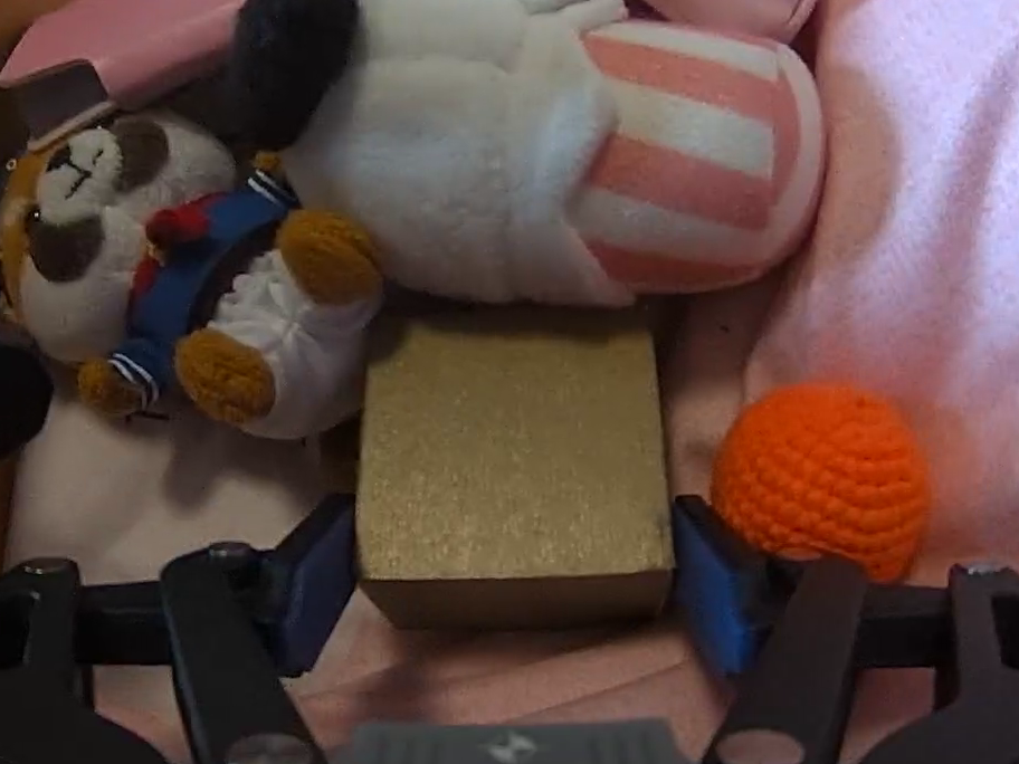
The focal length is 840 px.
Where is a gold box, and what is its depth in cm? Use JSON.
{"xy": [515, 468], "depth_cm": 13.5}
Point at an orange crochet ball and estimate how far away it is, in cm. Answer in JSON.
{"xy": [822, 468], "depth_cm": 12.6}
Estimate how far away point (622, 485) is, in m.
0.133
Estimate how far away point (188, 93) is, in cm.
19.0
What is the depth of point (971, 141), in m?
0.132
